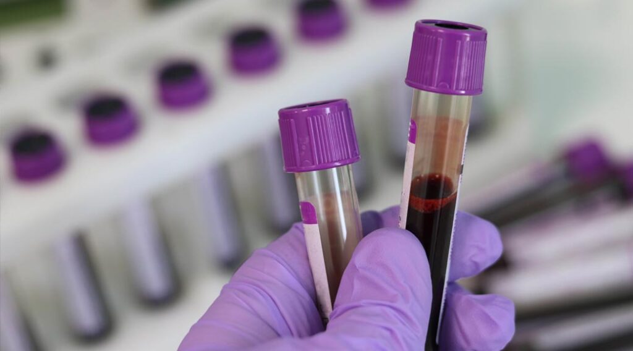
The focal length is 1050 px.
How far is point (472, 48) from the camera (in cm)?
21.5
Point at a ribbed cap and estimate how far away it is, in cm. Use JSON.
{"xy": [318, 136], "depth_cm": 22.3}
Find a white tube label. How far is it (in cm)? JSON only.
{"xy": [316, 259], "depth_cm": 23.9}
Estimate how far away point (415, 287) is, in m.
0.233
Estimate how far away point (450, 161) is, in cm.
23.1
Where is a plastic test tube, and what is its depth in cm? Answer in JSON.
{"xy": [324, 188], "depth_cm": 23.5}
